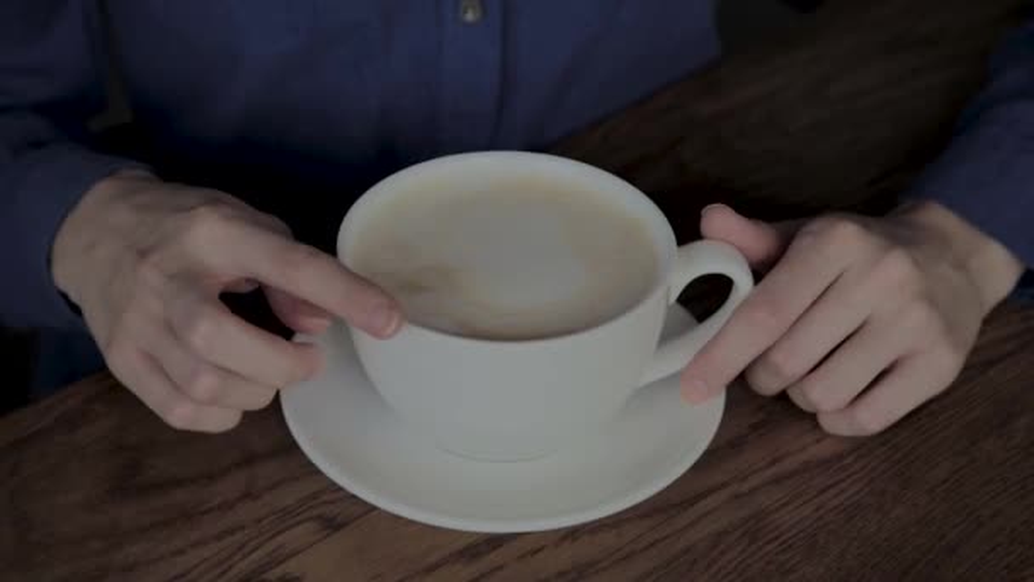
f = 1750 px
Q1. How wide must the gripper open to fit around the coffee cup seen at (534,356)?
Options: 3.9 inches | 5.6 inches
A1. 5.6 inches

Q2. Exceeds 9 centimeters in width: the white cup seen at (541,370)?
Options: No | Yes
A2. Yes

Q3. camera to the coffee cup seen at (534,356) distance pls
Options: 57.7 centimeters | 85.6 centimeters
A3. 57.7 centimeters

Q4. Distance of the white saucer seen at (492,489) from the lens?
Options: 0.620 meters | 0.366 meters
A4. 0.620 meters

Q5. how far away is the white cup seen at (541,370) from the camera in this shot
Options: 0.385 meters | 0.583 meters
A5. 0.583 meters

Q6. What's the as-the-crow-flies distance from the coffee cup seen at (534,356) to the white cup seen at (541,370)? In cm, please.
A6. 0.8 centimeters

